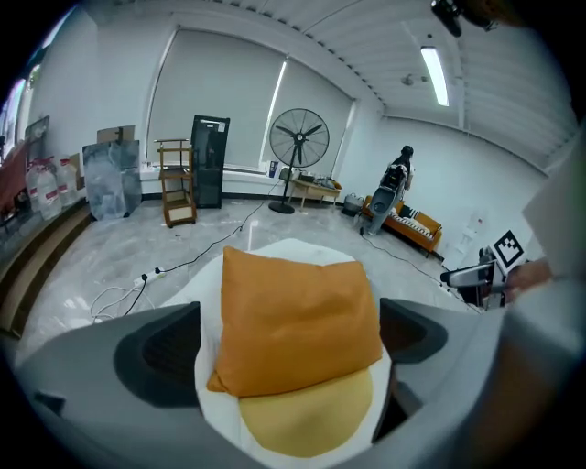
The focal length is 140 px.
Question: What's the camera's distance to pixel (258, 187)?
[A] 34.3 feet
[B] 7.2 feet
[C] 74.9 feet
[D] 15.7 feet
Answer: B

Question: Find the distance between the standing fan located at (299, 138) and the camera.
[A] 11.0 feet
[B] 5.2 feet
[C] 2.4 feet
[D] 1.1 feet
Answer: B

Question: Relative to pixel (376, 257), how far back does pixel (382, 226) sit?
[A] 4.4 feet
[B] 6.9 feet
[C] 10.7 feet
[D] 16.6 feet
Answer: A

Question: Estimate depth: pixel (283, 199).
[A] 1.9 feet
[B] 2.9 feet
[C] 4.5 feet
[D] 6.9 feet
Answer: D

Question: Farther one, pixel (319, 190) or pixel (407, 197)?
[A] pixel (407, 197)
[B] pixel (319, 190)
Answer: A

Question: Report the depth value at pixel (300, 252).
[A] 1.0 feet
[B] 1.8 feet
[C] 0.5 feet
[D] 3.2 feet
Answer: B

